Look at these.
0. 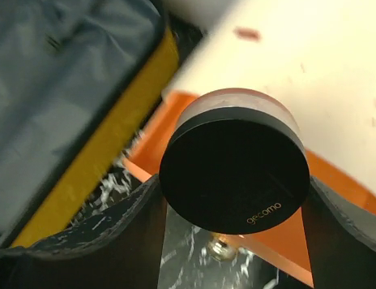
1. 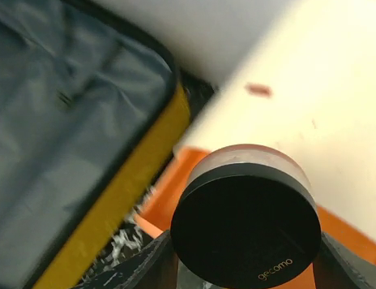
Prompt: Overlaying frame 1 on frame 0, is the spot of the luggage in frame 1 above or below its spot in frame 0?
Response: Below.

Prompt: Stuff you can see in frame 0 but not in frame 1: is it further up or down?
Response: Down.

